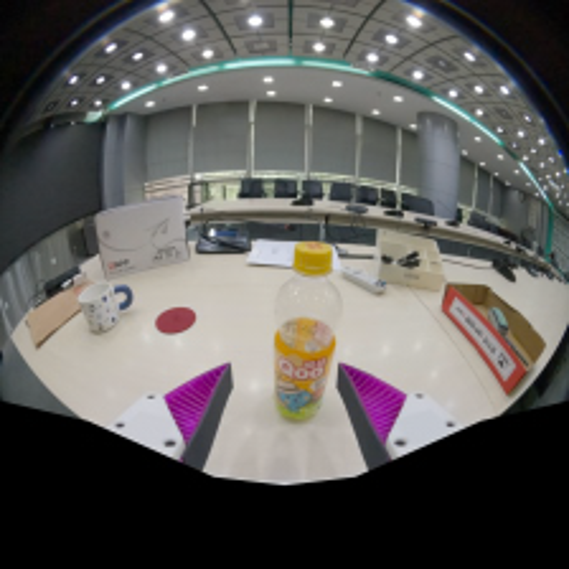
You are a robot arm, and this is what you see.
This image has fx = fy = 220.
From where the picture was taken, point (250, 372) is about 1.0 feet away.
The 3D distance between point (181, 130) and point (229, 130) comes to 4.0 feet.
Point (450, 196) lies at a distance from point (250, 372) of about 15.9 feet.
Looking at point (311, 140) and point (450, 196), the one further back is point (311, 140).
